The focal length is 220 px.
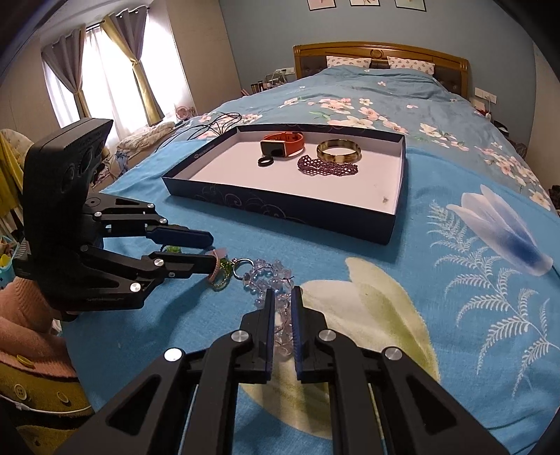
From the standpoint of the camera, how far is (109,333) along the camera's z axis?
14.3 cm

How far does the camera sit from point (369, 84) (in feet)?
3.445

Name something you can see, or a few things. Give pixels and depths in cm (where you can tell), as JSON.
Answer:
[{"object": "dark blue tray", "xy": [280, 207], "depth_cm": 19.2}, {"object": "clear crystal bead strand", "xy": [269, 276]}]

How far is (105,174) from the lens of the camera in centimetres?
144.4

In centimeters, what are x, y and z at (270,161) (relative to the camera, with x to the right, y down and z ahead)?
(-1.5, -11.2, 28.3)

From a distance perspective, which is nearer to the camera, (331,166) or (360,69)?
(331,166)

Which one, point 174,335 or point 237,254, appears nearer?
point 174,335

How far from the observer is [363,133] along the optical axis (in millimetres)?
266

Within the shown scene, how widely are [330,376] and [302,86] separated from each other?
65.34 inches

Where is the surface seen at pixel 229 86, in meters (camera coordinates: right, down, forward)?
(-0.683, -2.075, 2.247)

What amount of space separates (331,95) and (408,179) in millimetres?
752

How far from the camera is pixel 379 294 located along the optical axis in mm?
134

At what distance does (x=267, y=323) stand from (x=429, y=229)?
167 millimetres

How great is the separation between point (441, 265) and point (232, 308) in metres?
0.166

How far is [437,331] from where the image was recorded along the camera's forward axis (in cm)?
10.4

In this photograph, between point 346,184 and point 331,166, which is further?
point 331,166

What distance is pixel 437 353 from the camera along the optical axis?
0.094 meters

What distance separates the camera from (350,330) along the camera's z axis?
0.122 metres
